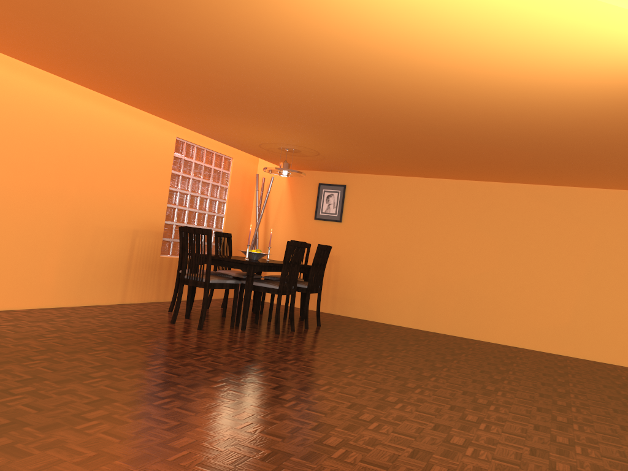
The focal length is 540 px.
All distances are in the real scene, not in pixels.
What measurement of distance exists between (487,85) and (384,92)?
24.0 inches

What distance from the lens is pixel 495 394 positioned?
3.35m

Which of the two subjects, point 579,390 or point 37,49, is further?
point 579,390

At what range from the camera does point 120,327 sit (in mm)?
3965

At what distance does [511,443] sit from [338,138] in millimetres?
2939

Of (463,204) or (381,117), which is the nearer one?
(381,117)

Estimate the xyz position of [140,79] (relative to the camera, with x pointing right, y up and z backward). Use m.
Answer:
(-1.14, 1.03, -3.59)

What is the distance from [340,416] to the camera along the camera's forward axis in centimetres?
251

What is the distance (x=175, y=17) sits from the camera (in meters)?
2.47

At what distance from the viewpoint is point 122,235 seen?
5.08m

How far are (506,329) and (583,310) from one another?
2.52 ft

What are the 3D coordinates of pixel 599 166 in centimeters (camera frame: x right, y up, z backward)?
(234, 56, -445)

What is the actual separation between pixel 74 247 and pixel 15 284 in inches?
23.2

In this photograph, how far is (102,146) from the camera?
474 cm

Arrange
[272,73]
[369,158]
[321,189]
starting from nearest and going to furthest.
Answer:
[272,73], [369,158], [321,189]

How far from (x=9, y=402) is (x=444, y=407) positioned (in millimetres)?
2057

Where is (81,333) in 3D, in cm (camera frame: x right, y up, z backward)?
(-154, -65, -360)

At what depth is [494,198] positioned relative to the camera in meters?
5.88

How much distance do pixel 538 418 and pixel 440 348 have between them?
2.00 metres

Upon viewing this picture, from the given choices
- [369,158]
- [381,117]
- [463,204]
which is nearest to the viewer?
[381,117]

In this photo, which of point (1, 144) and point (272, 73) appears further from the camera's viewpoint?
point (1, 144)

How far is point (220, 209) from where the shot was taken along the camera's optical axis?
21.3 ft

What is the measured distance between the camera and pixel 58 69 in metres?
3.61
